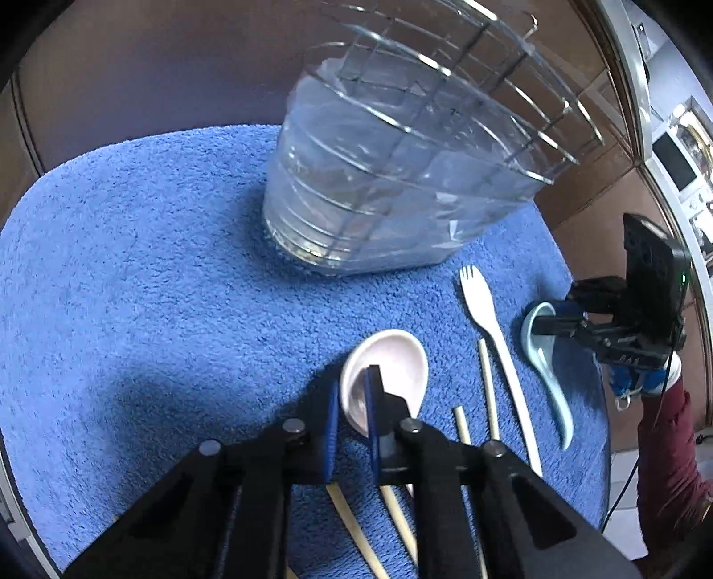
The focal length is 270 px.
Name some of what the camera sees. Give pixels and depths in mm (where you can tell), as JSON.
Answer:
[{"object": "blue towel", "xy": [133, 267], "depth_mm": 104}, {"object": "pale pink soup spoon", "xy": [392, 356], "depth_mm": 125}, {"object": "wire utensil holder", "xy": [392, 177]}, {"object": "blue spoon", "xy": [553, 387], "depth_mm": 177}]

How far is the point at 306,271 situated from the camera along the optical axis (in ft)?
0.455

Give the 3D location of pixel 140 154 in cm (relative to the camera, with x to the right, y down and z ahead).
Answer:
(-14.4, -9.8, 12.3)

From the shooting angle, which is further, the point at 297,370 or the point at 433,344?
the point at 433,344

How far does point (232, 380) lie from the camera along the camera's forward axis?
107mm

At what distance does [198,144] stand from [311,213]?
0.124 meters

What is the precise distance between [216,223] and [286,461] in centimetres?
12.1

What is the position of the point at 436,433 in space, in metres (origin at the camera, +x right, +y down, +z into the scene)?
(0.025, 0.041, 0.074)

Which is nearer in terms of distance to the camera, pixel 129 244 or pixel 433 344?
pixel 129 244

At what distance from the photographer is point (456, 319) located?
0.552 ft

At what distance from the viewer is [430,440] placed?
7.1 centimetres

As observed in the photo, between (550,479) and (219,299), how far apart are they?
0.930 feet

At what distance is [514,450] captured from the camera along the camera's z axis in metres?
0.148

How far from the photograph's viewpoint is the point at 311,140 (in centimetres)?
7.5

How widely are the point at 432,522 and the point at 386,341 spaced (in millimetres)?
83

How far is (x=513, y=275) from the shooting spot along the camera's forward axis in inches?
8.54

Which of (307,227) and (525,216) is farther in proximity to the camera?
(525,216)

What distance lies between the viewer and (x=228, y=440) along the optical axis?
0.097 m
